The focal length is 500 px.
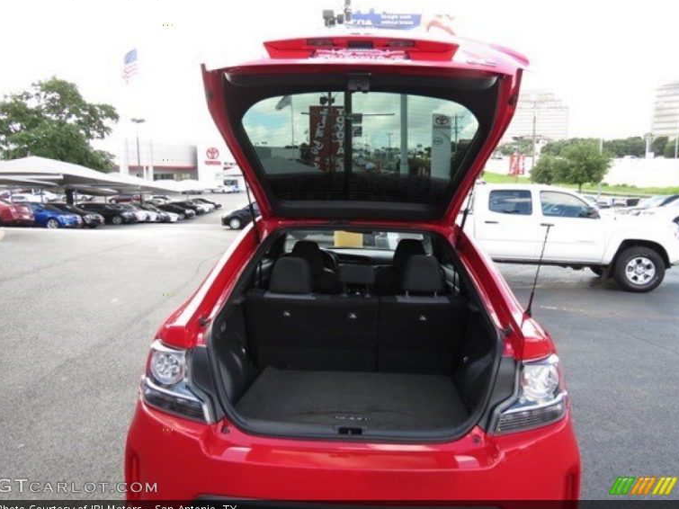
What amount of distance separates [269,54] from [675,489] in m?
3.13

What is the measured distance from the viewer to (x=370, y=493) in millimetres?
1767

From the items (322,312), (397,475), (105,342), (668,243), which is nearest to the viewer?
(397,475)

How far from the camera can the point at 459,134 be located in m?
2.46

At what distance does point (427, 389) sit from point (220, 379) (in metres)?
1.30

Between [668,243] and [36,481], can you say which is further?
[668,243]

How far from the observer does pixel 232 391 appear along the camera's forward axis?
2.43m

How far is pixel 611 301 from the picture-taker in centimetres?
774

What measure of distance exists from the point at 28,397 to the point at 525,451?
371 cm

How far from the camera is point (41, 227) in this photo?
83.0ft

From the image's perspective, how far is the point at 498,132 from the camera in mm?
2278

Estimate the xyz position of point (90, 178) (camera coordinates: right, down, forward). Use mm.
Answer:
(-13751, -4200, 27606)

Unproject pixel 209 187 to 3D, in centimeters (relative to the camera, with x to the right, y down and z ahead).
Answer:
(-1687, -874, 6508)

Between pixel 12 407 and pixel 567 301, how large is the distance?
7.15 m

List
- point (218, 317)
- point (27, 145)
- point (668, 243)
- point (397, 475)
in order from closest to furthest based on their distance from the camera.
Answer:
point (397, 475), point (218, 317), point (668, 243), point (27, 145)

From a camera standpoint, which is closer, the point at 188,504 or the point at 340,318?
the point at 188,504

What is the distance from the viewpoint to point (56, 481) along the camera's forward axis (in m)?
2.78

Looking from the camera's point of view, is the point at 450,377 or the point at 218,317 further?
the point at 450,377

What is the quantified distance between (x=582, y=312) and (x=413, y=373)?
486cm

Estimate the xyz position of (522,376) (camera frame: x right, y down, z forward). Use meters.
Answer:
(0.73, 0.49, 2.00)

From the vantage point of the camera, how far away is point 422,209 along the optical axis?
298 centimetres

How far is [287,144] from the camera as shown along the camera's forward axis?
2.63 metres

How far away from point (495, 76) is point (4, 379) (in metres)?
4.44
